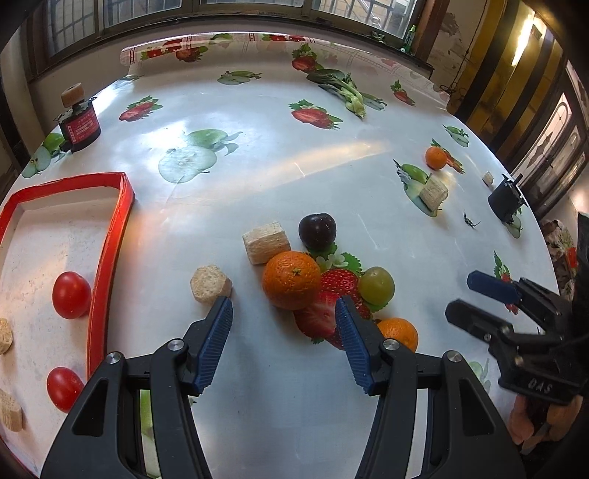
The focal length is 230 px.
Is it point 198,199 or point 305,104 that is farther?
point 305,104

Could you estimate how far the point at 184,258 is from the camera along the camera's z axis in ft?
0.495

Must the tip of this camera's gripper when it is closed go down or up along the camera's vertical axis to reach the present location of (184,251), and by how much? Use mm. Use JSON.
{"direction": "up", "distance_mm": 28}

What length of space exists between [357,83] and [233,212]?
0.475 m

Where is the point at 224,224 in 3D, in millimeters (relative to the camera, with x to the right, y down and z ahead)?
(-45, -13, 170)

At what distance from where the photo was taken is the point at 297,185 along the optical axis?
8.00 inches

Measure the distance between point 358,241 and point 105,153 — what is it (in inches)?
11.83

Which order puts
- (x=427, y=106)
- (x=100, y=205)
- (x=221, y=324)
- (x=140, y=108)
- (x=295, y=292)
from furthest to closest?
(x=427, y=106)
(x=140, y=108)
(x=100, y=205)
(x=295, y=292)
(x=221, y=324)

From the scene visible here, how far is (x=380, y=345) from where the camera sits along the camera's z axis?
0.245ft

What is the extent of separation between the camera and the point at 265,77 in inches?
14.05

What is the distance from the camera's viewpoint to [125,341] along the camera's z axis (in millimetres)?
112

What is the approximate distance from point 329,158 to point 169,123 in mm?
206

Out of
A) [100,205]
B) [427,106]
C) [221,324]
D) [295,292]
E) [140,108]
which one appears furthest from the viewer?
[427,106]

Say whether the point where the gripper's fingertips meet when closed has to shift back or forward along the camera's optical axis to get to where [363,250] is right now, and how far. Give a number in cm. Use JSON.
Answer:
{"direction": "forward", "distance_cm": 4.7}

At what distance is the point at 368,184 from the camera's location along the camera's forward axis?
0.222 metres

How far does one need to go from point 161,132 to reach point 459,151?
556 mm

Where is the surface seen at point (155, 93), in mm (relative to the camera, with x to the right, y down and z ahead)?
(-222, -259, 288)

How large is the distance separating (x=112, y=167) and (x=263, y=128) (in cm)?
18.2

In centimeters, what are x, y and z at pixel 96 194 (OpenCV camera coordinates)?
(-17.3, -4.4, 15.5)

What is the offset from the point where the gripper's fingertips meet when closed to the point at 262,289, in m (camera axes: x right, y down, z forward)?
(-0.013, -0.003, 0.018)

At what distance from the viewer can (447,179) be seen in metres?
0.271

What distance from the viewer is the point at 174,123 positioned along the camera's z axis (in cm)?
23.7

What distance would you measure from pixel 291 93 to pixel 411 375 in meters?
0.397

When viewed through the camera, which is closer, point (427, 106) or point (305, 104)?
point (305, 104)

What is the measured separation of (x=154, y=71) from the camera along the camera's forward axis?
1.108 ft

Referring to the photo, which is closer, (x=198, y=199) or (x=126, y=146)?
(x=198, y=199)

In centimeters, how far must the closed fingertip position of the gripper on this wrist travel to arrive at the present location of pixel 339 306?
3.5
